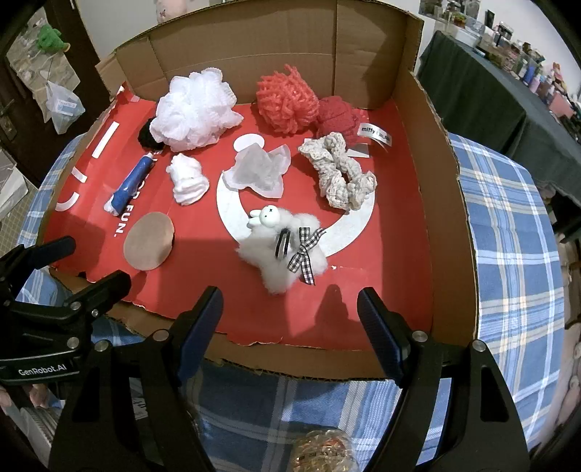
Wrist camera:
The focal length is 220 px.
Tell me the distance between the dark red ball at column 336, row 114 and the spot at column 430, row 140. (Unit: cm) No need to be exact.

9 centimeters

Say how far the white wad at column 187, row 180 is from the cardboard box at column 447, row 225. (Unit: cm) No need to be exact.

19 centimeters

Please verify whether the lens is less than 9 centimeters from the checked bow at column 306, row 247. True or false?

False

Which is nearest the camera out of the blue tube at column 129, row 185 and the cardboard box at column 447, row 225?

The cardboard box

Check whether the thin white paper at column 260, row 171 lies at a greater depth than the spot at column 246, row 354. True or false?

True

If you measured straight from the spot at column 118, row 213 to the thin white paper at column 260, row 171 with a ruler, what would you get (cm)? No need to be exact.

15 centimeters

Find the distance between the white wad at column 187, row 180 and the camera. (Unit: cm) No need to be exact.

17 centimeters

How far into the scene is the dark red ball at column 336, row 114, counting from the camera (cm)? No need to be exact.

18 centimeters

